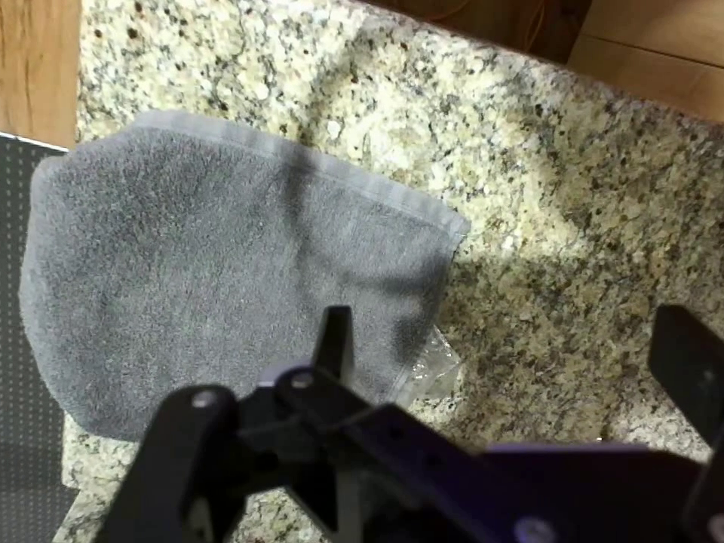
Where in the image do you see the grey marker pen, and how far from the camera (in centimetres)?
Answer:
I don't see the grey marker pen anywhere in the frame.
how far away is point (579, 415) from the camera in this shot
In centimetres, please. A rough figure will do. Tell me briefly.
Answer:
54 centimetres, roughly.
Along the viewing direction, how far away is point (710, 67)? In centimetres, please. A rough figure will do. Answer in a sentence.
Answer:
Point (710, 67) sits about 63 centimetres away.
